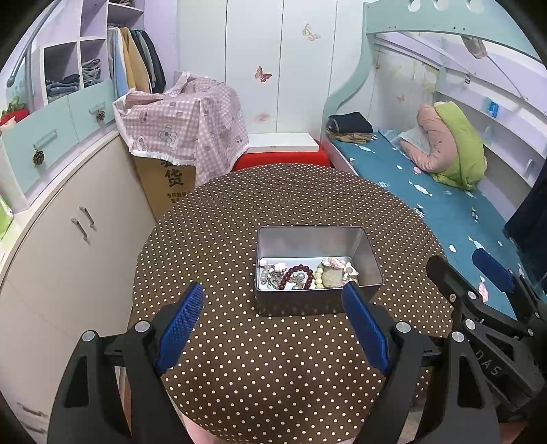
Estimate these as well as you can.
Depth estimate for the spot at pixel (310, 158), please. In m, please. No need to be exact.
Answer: 1.43 m.
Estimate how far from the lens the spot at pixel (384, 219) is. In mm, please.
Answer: 393 mm.
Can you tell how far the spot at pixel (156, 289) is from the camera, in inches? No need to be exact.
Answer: 11 in.
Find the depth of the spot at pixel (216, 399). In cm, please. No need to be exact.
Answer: 17 cm.
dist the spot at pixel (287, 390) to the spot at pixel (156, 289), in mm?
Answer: 229 mm.
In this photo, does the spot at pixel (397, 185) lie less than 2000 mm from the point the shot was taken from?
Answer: Yes.
